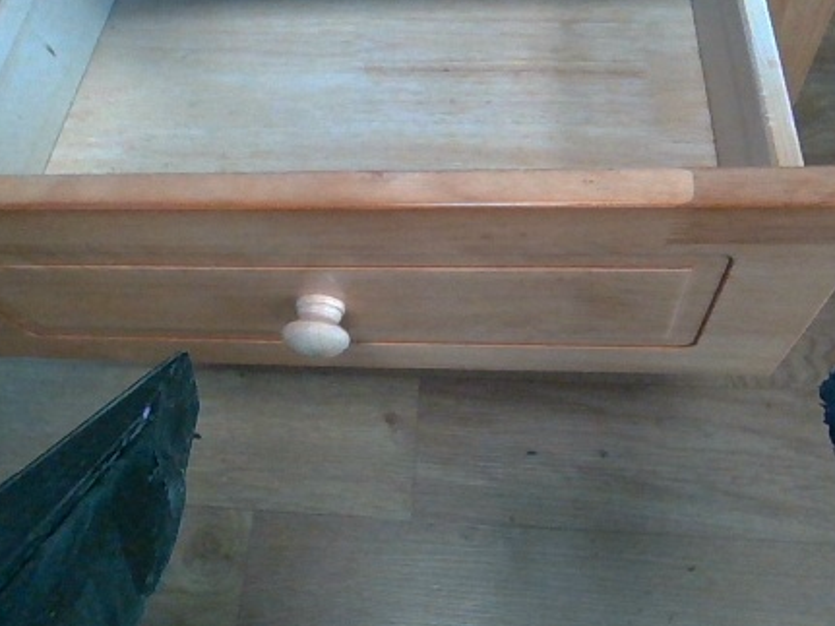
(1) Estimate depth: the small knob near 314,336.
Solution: 27.8cm
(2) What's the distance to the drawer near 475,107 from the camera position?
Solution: 39.1cm
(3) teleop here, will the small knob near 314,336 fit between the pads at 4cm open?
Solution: Yes
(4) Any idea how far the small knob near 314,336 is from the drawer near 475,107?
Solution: 16.2cm
